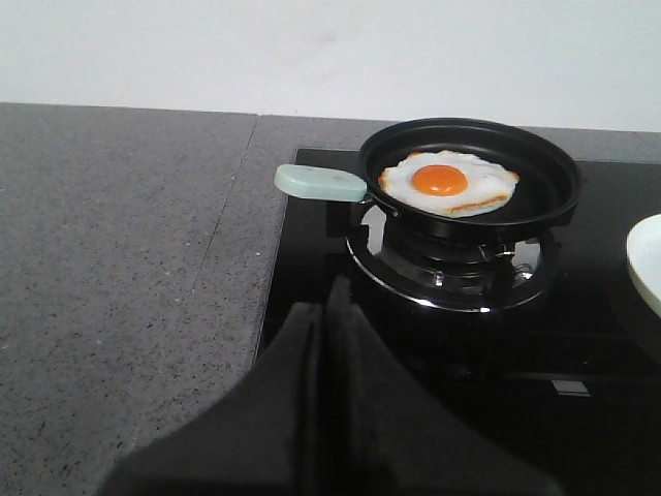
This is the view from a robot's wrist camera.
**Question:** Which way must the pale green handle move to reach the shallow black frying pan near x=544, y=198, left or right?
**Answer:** Right

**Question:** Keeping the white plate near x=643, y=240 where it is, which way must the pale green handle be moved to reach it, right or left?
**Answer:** Right

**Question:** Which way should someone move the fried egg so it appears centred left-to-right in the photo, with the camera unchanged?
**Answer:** Left

